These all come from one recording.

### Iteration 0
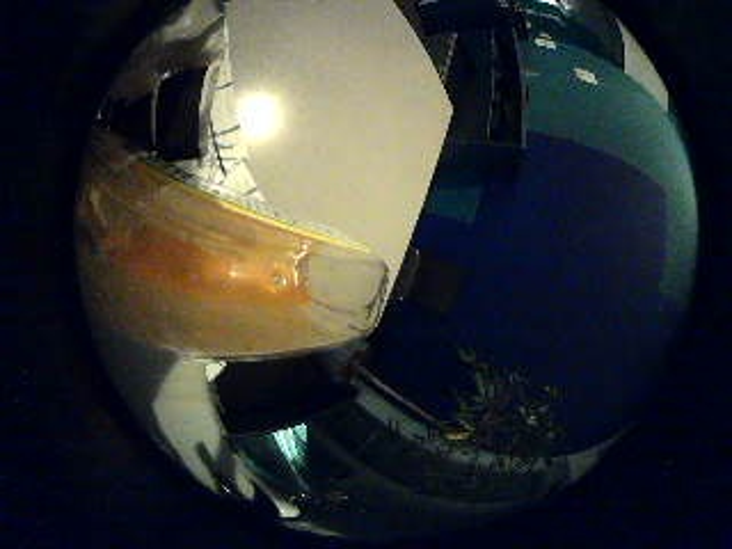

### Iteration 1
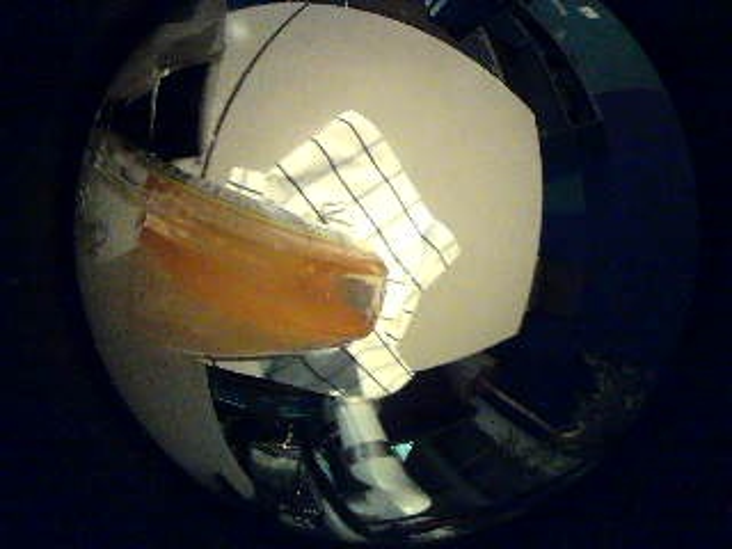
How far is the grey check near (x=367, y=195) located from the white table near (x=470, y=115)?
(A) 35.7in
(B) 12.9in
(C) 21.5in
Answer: (B) 12.9in
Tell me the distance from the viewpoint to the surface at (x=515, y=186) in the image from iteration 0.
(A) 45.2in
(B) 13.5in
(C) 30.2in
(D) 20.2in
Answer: (A) 45.2in
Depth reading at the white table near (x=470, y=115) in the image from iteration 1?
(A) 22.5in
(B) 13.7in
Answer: (B) 13.7in
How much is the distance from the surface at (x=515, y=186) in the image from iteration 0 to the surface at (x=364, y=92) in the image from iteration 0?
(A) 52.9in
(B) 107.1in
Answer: (A) 52.9in
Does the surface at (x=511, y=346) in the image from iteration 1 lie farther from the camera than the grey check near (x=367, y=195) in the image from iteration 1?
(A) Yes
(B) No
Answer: (A) Yes
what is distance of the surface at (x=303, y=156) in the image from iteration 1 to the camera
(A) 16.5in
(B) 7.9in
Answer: (B) 7.9in
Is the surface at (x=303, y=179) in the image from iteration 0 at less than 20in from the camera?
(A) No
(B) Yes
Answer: (B) Yes
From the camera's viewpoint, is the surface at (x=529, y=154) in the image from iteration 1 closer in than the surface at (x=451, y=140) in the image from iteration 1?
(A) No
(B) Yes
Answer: (A) No
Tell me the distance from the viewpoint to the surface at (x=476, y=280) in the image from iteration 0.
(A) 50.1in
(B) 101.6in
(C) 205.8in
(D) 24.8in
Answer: (A) 50.1in
